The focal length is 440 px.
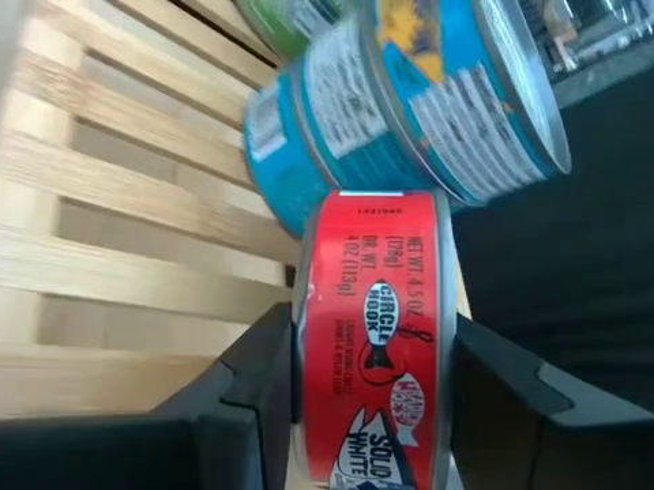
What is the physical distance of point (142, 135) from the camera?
0.453 feet

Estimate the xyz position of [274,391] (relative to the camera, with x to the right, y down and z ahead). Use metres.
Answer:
(-0.008, 0.023, 0.069)

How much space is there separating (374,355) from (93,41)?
0.129 meters

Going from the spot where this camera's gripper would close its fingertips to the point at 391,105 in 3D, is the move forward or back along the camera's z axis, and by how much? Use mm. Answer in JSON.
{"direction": "forward", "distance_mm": 25}

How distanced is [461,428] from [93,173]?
11.2 cm

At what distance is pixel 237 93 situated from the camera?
0.182m

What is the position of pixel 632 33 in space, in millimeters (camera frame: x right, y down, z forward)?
(707, -490, 1020)

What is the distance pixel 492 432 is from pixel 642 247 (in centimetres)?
105.9

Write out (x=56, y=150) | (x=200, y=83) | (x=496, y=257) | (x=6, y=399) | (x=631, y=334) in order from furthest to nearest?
(x=496, y=257) > (x=631, y=334) > (x=200, y=83) > (x=56, y=150) > (x=6, y=399)

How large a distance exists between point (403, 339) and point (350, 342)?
0.034 feet

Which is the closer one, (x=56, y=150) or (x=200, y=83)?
(x=56, y=150)

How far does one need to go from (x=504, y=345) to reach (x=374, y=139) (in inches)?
3.16

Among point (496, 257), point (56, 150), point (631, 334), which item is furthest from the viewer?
point (496, 257)

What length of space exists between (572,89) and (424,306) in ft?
3.886

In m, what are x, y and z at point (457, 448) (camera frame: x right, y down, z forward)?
(0.024, 0.038, 0.083)

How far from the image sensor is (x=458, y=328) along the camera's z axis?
9.1 cm

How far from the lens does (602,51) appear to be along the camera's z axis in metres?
1.023

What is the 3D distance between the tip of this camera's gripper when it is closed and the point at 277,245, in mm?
68

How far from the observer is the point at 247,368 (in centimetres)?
7.1

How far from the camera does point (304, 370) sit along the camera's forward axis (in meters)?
0.087

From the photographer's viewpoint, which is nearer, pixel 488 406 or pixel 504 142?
pixel 488 406

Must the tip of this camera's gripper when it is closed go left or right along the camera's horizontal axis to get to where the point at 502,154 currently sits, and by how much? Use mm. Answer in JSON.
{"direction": "right", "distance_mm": 43}

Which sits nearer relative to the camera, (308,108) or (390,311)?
(390,311)

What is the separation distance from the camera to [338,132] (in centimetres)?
14.6

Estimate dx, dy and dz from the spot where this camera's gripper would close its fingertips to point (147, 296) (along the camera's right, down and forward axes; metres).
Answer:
(-0.060, -0.005, 0.013)

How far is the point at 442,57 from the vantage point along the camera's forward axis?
0.123 meters

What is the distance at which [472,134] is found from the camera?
0.423ft
